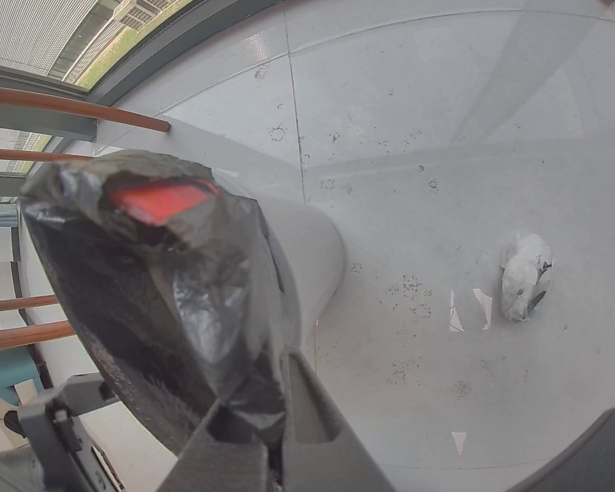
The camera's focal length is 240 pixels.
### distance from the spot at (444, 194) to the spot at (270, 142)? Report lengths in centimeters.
It's about 28.6 centimeters.

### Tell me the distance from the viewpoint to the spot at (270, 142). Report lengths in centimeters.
The camera is 39.4 centimeters from the spot at (270, 142).

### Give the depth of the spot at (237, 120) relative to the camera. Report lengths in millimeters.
The spot at (237, 120) sits about 410 millimeters away.

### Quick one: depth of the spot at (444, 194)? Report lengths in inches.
Close to 12.4 inches.

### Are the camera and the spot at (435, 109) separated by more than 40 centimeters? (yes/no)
No

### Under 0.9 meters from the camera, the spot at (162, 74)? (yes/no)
Yes

